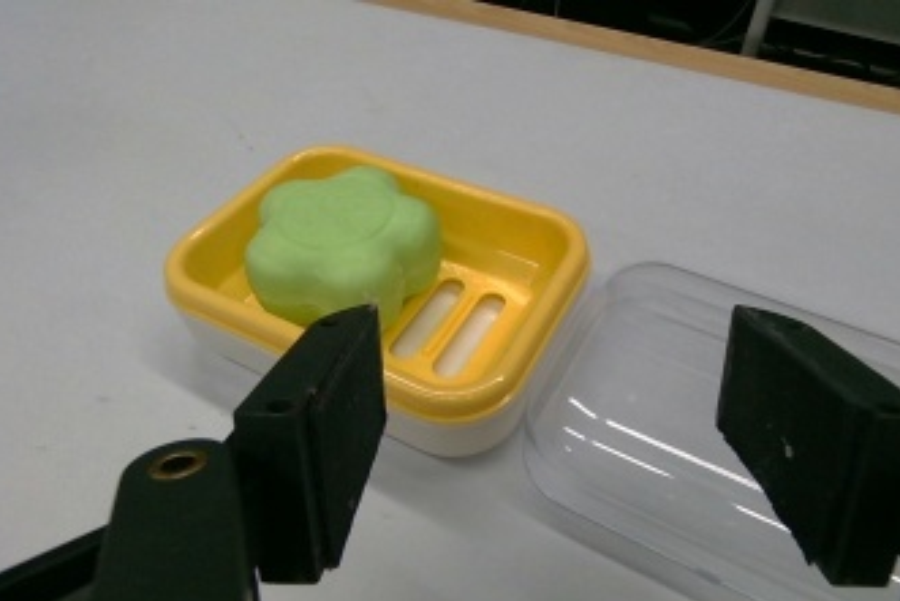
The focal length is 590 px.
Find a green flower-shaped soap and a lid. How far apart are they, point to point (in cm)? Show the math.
Green flower-shaped soap: pixel (343, 251), depth ≈ 18.4 cm
Lid: pixel (632, 463), depth ≈ 18.5 cm
Difference across the image ≈ 11.2 cm
Depth difference = 18.5 − 18.4 = 0.1 cm
Distance = √(difference across the image² + depth difference²) = √(11.2² + 0.1²) = 11.2 cm
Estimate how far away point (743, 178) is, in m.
0.282
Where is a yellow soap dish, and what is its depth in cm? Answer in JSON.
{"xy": [466, 344], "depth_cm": 21.0}
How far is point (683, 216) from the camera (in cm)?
26.3
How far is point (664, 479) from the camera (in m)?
0.181
